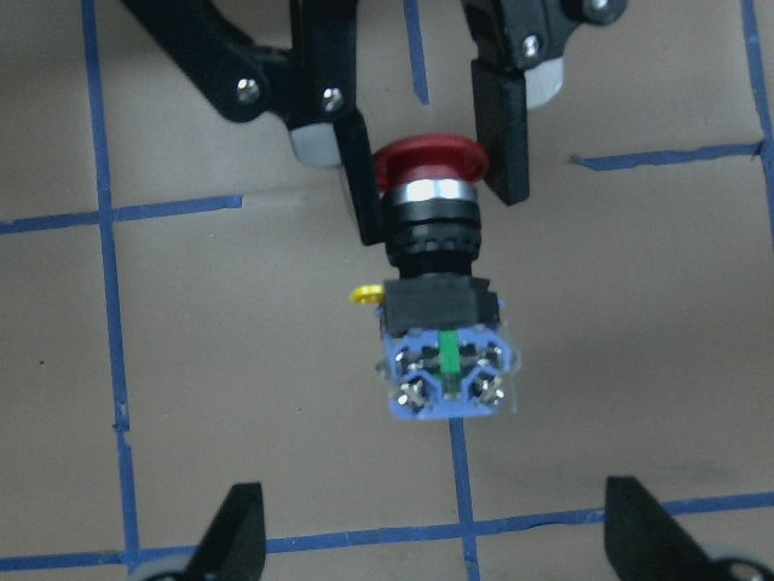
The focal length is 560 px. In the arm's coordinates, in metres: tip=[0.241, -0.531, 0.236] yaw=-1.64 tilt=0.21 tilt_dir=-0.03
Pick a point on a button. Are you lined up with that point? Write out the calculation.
Button: pixel (442, 303)
Where the gripper would land: (412, 406)
Gap right in the picture ≈ 0.006 m
Gap up in the picture ≈ 0.056 m
Picture right, in the arm's axes = (cos(yaw), sin(yaw)) = (cos(-1.64), sin(-1.64)) = (-0.069, -0.998)
Picture up, in the arm's axes = (-sin(yaw), cos(yaw)) = (0.998, -0.069)
Move = gap right × picture right + gap up × picture up = 0.006 × (-0.069, -0.998) + 0.056 × (0.998, -0.069) = (0.055, -0.010) m
New position = tip + move = (0.241, -0.531) + (0.055, -0.010) = (0.296, -0.541) m
Distance to move = √(0.055² + (-0.010)²) = 0.056 m
Lined up (within 0.02 m)? 0.056 ≥ 0.02, so no
